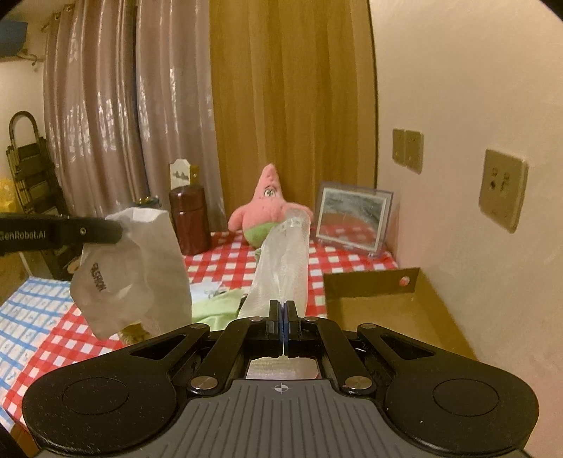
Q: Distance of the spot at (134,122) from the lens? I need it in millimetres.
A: about 1473 millimetres
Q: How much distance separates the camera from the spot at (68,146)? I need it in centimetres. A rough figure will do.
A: about 150 centimetres
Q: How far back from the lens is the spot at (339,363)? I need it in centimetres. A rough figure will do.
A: about 7 centimetres
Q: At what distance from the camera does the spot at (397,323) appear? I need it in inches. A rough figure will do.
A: about 18 inches
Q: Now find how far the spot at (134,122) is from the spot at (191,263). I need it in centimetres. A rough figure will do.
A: about 140 centimetres
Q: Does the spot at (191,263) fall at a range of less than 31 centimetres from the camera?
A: no
